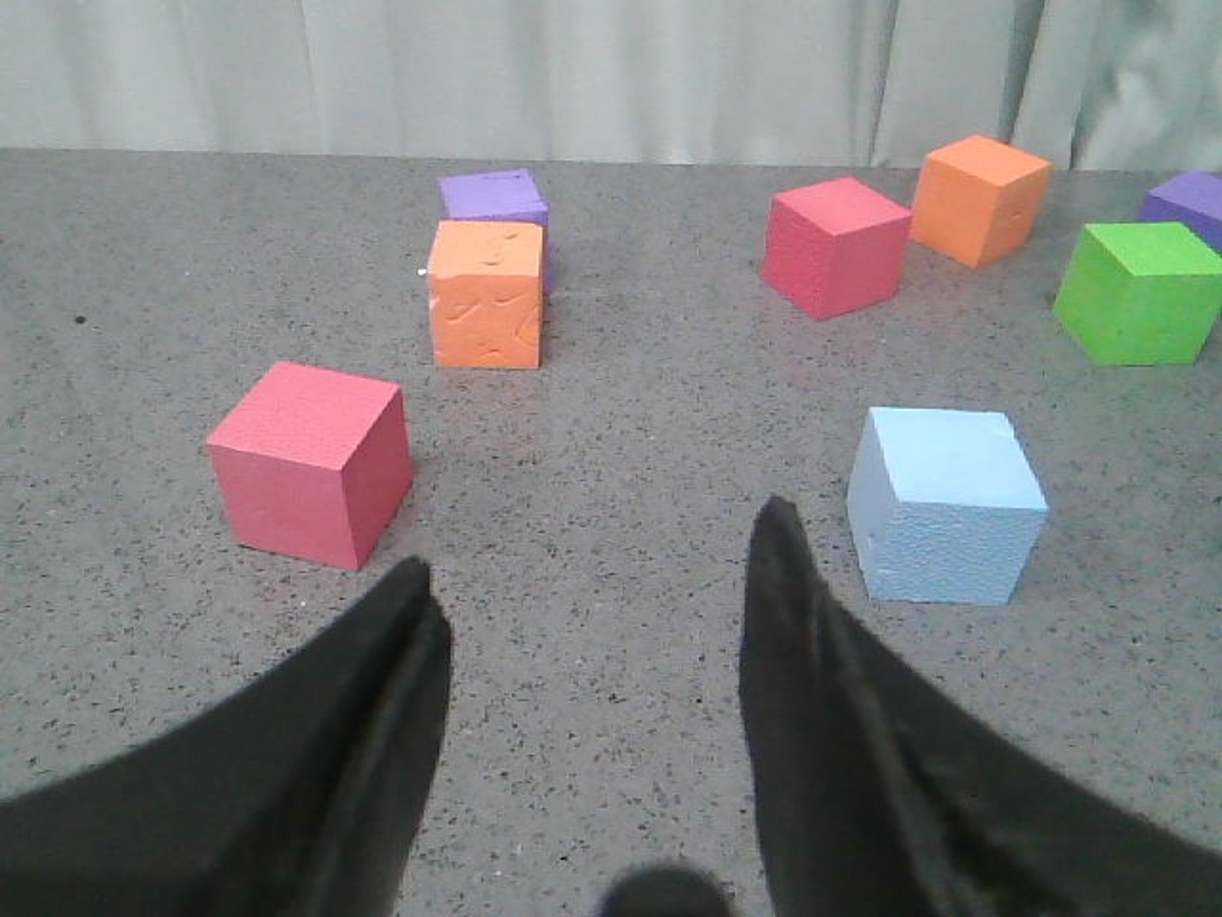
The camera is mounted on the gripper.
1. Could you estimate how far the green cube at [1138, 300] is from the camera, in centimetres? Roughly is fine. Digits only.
52
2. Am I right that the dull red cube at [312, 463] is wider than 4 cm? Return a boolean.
true
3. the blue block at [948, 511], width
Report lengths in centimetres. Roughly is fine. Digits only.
9
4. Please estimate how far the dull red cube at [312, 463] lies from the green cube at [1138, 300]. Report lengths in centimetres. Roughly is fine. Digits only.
44
